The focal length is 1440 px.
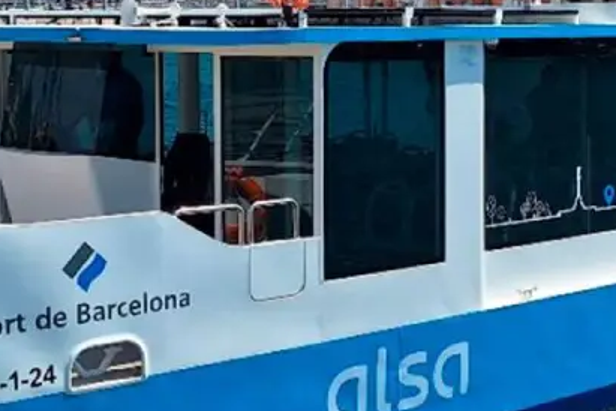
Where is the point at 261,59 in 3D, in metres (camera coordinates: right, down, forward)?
(-0.27, -0.84, 8.29)

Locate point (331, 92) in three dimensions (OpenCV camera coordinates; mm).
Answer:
(136, -641, 8145)

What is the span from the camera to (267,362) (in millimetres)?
7916

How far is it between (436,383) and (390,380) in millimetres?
384

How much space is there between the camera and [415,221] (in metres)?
8.63

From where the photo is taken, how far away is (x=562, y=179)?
967 centimetres

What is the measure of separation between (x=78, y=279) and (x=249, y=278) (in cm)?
105

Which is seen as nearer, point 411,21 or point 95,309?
point 95,309

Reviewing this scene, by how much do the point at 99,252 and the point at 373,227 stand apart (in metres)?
1.87

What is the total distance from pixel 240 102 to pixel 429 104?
1.15 metres

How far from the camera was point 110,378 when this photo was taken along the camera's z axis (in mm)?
7312

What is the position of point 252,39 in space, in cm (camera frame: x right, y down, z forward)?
(-30, -90, 784)

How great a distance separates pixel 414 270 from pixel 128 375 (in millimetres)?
2019

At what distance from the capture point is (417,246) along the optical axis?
863cm

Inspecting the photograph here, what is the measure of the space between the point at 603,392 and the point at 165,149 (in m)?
3.53

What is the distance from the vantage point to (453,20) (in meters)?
9.02

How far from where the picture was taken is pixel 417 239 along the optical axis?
28.3ft

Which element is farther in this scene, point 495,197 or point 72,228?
point 495,197

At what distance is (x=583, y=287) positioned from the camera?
9689 mm

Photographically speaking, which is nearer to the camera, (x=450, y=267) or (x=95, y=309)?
(x=95, y=309)

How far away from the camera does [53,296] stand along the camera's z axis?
279 inches
